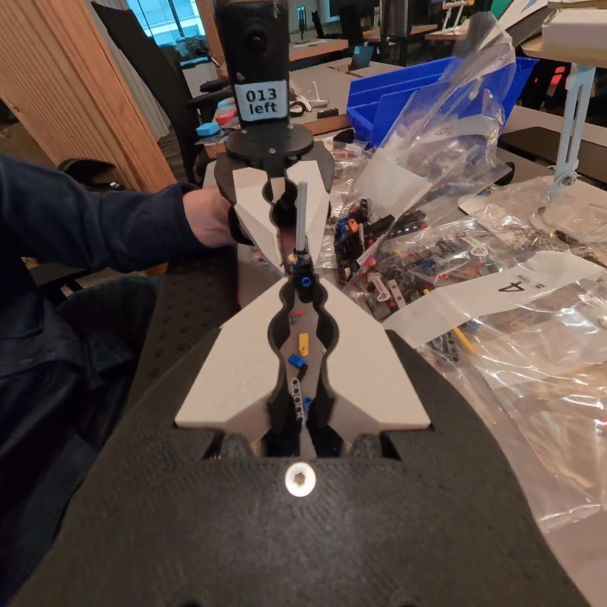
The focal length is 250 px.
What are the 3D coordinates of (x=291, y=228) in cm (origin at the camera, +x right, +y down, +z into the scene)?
(-1.0, -6.4, 21.9)

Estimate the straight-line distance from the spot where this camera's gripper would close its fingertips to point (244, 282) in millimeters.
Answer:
197

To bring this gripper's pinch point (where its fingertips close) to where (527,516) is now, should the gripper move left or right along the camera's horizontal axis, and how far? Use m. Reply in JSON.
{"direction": "right", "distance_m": 0.042}

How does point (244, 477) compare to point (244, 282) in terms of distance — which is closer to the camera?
point (244, 477)

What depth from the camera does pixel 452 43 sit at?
7.467ft

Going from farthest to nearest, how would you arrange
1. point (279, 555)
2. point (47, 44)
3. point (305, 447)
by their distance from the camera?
point (47, 44) > point (305, 447) > point (279, 555)

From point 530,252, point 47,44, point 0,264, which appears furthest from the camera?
point 47,44

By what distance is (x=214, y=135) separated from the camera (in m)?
0.73

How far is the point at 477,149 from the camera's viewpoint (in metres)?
0.38

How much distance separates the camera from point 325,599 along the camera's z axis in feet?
0.12

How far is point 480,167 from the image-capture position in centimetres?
35.8

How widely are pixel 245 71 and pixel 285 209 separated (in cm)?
9.6

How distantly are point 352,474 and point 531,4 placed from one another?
20.49 inches

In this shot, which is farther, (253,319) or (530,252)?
(530,252)

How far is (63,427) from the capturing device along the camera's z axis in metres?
0.30

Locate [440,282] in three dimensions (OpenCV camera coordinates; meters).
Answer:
(0.133, -0.020, 0.247)

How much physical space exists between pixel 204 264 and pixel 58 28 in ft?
1.69

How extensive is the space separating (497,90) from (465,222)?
0.30 m

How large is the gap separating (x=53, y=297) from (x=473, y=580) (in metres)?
0.81

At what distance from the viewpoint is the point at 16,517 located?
26.7cm

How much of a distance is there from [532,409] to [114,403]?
0.47 meters

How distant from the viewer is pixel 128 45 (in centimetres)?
97.9

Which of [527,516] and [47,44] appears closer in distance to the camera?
[527,516]

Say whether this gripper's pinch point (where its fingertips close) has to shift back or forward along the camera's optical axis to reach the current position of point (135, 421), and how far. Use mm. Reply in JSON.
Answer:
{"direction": "back", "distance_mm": 89}

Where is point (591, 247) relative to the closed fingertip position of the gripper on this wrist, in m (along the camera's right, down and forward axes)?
(0.286, -0.041, 0.101)

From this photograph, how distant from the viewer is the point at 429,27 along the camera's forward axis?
255.0 centimetres

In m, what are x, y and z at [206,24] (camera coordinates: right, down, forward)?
(-1.359, -3.931, 3.584)
